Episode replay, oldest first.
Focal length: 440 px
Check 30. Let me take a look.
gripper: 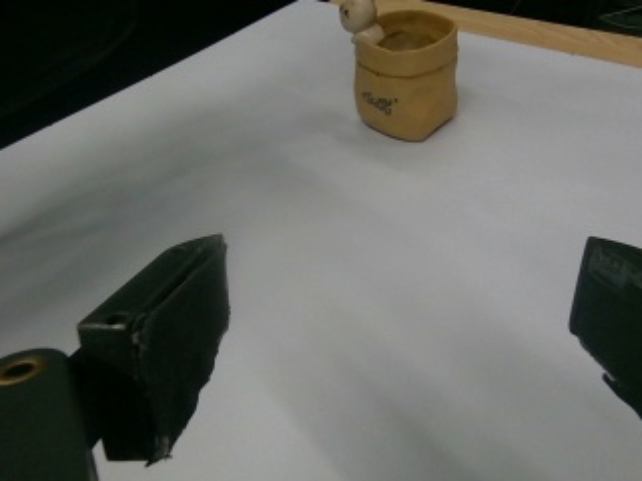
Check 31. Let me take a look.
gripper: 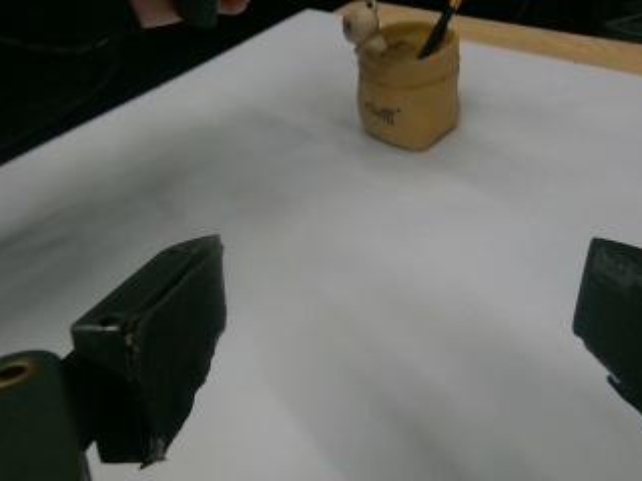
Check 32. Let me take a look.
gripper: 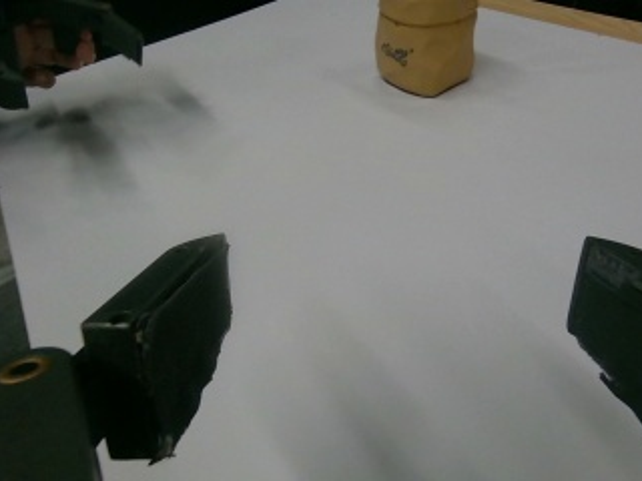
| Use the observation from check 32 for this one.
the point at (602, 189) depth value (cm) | 24.4 |
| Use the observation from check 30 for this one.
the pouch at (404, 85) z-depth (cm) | 31.2 |
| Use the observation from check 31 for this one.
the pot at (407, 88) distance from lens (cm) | 31.1 |
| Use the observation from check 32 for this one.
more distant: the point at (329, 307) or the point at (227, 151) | point at (227, 151) |
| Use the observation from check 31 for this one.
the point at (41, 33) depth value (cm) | 26.4 |
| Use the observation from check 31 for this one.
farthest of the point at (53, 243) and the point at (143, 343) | point at (53, 243) |
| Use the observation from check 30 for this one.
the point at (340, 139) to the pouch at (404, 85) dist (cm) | 7.9 |
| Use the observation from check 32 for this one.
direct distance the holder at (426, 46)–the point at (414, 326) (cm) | 22.5 |
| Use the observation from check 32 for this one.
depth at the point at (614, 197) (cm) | 23.8 |
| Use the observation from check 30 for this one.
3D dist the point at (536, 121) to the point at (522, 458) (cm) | 25.6 |
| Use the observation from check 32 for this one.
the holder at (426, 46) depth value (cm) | 32.5 |
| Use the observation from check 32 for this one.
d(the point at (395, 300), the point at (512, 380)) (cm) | 6.6 |
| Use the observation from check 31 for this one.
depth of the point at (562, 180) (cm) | 28.8 |
